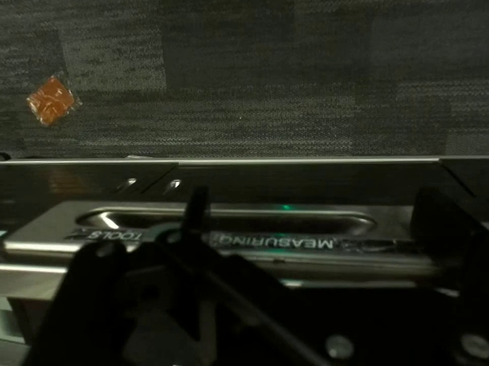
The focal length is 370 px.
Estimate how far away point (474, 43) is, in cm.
87.6
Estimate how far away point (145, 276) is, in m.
0.112
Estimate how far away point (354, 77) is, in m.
0.942
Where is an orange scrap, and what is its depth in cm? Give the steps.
Location: (51, 100)
Endpoints: (39, 87), (64, 116)
Size in pixels = sqrt((64 - 39)^2 + (116 - 87)^2) = 38 px
Actual size: about 10.7 cm
Depth = focal length * actual size / size in pixels = 370 * 10.7 / 38 = 104.2 cm
